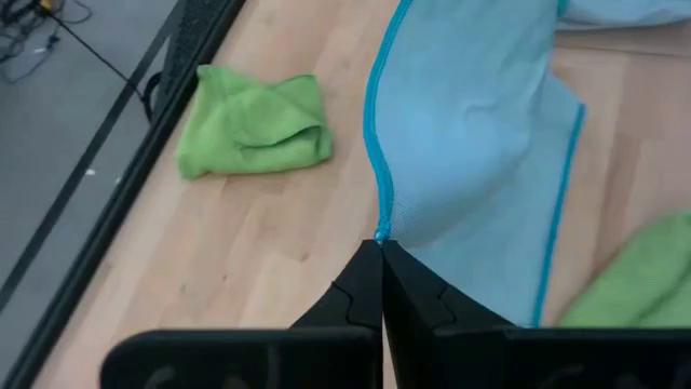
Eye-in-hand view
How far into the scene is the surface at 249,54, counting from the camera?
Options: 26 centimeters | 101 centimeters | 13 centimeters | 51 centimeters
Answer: 51 centimeters
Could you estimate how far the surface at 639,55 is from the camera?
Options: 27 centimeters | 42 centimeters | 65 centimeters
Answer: 42 centimeters
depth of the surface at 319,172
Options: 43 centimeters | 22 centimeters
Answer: 43 centimeters
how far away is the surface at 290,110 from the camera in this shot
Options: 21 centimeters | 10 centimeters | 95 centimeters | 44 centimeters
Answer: 44 centimeters
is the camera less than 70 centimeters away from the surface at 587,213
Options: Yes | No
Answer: Yes
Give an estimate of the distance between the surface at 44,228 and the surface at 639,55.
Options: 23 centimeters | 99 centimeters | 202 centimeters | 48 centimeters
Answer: 202 centimeters
